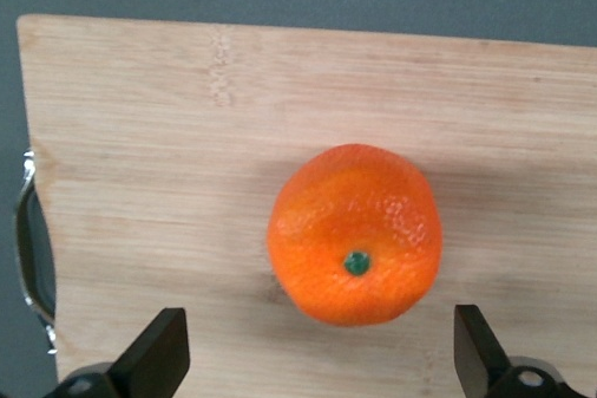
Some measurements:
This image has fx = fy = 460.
The depth of the orange is 0.153 m.
The width of the orange is 0.062 m.
